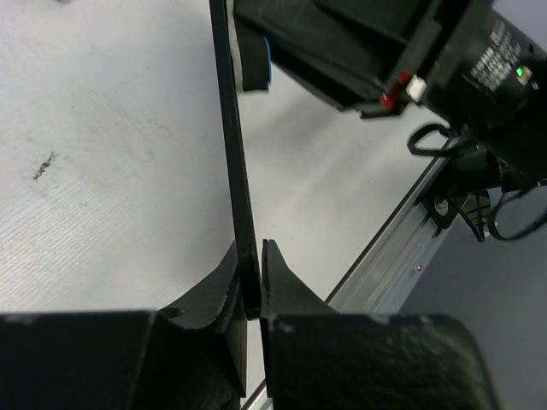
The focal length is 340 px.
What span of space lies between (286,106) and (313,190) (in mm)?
106

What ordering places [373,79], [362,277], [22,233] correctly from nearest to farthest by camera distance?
[373,79], [22,233], [362,277]

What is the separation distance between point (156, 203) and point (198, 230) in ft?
0.15

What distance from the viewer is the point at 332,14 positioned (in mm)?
158

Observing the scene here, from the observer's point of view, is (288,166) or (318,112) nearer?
(288,166)

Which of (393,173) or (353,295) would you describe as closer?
(353,295)

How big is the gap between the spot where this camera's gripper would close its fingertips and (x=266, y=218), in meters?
0.22

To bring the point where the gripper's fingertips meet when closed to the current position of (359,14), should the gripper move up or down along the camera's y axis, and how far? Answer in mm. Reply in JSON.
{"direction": "up", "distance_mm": 108}

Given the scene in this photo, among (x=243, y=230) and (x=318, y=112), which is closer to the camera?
(x=243, y=230)

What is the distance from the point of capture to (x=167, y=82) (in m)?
0.34

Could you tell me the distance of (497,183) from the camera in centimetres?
46.6

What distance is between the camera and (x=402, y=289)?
44.7cm

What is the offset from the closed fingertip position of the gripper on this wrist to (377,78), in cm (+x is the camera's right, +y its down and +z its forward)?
(5.4, -7.8, 0.7)

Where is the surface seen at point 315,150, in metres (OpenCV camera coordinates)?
(0.054, -0.071, 0.413)

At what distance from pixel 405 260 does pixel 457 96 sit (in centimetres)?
31.5

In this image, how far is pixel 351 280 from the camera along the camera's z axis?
411mm

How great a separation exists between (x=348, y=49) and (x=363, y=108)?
1.90 inches

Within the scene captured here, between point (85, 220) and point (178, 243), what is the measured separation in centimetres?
8.2

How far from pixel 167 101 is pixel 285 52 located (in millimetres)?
194

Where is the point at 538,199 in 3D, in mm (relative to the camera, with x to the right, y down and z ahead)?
(522, -18, 648)

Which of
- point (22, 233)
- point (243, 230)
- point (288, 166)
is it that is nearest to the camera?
point (243, 230)

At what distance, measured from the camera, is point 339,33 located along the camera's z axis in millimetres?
158

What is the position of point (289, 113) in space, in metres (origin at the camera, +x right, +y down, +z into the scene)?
(0.021, -0.115, 0.403)

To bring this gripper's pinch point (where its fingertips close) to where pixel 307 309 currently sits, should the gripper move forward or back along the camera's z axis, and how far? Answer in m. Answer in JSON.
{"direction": "back", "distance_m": 0.074}

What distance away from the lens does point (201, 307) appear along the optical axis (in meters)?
0.08

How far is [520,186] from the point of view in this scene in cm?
43.9

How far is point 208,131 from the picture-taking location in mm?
351
